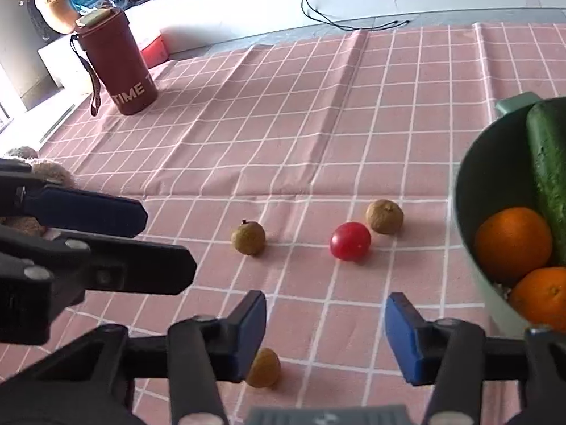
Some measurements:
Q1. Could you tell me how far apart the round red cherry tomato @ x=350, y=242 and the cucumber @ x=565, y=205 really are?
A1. 14.2 centimetres

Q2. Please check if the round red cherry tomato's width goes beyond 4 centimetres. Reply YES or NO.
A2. NO

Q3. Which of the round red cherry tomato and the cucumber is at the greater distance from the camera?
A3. the round red cherry tomato

